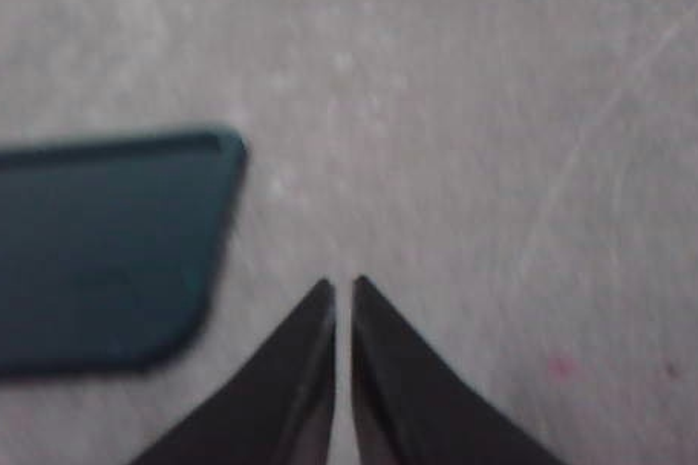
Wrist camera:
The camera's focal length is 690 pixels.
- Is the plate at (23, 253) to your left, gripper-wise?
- yes
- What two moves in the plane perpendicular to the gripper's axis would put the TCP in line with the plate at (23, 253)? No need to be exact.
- left: 15 cm, down: 10 cm
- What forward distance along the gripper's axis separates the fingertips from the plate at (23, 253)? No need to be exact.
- 19 cm
